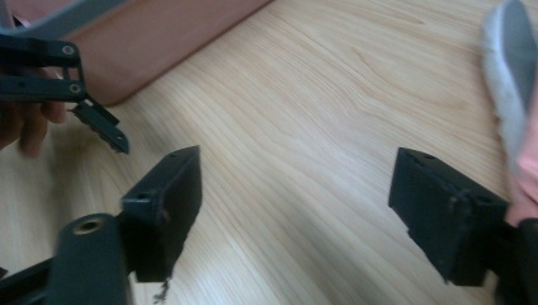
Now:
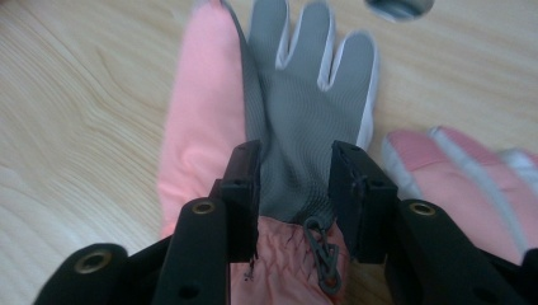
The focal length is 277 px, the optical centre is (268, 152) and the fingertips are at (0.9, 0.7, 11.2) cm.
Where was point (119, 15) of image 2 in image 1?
[367, 23]
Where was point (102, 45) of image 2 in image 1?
[357, 46]
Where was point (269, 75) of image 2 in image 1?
out of view
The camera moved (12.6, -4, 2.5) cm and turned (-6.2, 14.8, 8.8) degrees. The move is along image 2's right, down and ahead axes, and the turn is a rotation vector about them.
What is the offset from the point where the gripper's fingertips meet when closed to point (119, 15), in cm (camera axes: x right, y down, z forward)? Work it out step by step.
In image 1: (367, 23)
Lens distortion: small
Without the rotation = (367, 23) rotated by (6.2, -14.8, -8.8) degrees = (272, -17)
Parallax in x = 272 − 119 = 153 px
Pixels from centre = 272 − 268 = 4 px
Depth = (focal length × move right − pixels from centre × move ahead) / parallax = (277 × 12.6 − 4 × 2.5) / 153 = (3490.2 − 10) / 153 = 3480.2 / 153 = 22.7 cm
Right of the camera = (x − centre x) × depth / focal length = (119 − 268) × 22.7 / 277 = -12.2 cm
Down from the camera = (y − centre y) × depth / focal length = (15 − 152) × 22.7 / 277 = -11.2 cm
Offset = (right, down, depth) − fingertips = (-12.2, -11.2, 22.7) − (0.9, 0.7, 11.2) = (-13.1, -11.9, 11.5) cm
If I closed now, would that point be between the fingertips? no
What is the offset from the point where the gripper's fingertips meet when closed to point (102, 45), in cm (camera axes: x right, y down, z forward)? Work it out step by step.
In image 1: (357, 46)
Lens distortion: small
Without the rotation = (357, 46) rotated by (6.2, -14.8, -8.8) degrees = (266, 8)
Parallax in x = 266 − 102 = 164 px
Pixels from centre = 266 − 268 = -2 px
Depth = (focal length × move right − pixels from centre × move ahead) / parallax = (277 × 12.6 − (-2) × 2.5) / 164 = (3490.2 − (-5)) / 164 = 3495.2 / 164 = 21.3 cm
Right of the camera ≈ -12.9 cm
Down from the camera ≈ -8.3 cm
Offset = (right, down, depth) − fingertips = (-12.9, -8.3, 21.3) − (0.9, 0.7, 11.2) = (-13.8, -9.0, 10.1) cm
If I closed now, would that point be between the fingertips? no
